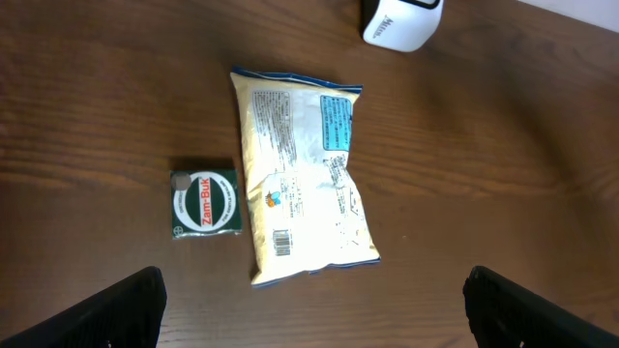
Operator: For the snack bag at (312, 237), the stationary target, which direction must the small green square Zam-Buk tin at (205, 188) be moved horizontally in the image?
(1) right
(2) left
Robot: 1
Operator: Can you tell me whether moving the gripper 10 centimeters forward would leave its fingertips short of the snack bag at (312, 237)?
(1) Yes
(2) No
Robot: 1
